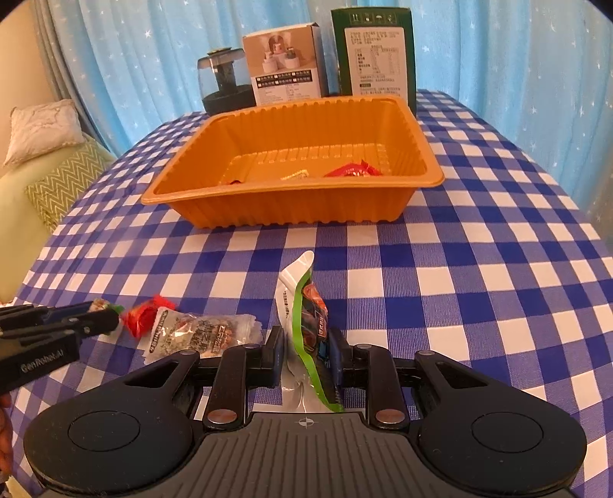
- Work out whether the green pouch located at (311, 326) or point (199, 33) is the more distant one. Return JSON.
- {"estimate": "point (199, 33)"}
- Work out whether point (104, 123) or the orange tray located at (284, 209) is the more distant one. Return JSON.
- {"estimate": "point (104, 123)"}
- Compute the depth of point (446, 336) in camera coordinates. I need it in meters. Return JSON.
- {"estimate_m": 0.175}
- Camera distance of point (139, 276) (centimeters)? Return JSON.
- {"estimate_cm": 26.3}
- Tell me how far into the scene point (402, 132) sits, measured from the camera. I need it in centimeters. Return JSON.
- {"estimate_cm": 27.4}
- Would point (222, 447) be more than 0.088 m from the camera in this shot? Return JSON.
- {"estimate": false}
